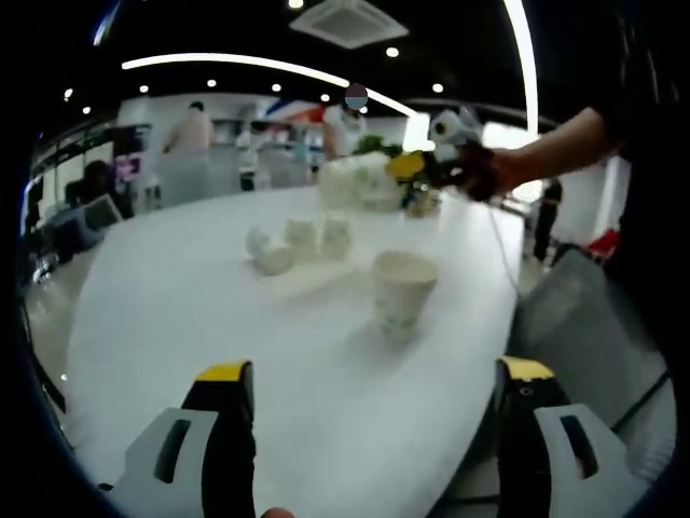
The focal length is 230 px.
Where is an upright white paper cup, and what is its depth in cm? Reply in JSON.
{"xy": [402, 291], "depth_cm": 22.6}
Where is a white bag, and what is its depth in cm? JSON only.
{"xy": [361, 178], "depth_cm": 26.5}
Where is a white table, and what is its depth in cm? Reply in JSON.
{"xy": [194, 313], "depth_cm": 24.8}
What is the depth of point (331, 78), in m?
3.140
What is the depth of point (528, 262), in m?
2.732
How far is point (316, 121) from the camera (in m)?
4.838
